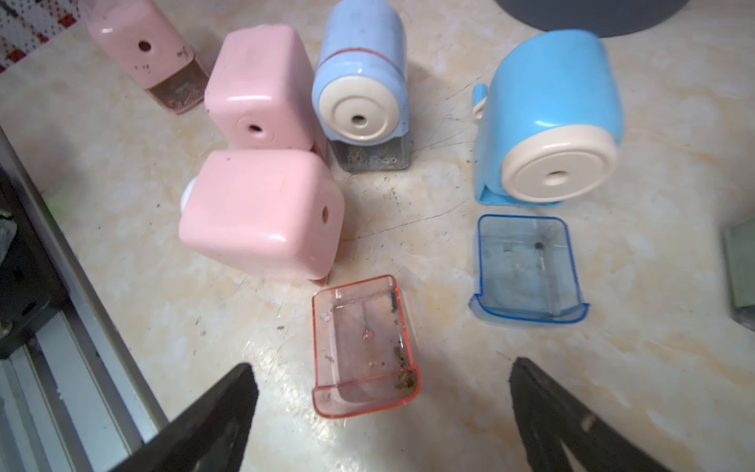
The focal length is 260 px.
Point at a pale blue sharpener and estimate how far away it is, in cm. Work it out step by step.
Position in the image: (359, 82)
Opposite edges: (313, 87), (406, 83)
Size in pixels = √((406 - 313)² + (87 - 83)²) = 93 px
Real size ≈ 5.3 cm
Distance = focal length × real size / size in pixels = 260 × 5.3 / 93 = 14.8 cm
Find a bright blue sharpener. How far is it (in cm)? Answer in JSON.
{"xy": [547, 119], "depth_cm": 12.2}
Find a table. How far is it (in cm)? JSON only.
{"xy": [450, 408], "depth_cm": 15.4}
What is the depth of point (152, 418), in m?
0.169
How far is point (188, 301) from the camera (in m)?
0.197
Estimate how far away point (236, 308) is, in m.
0.190
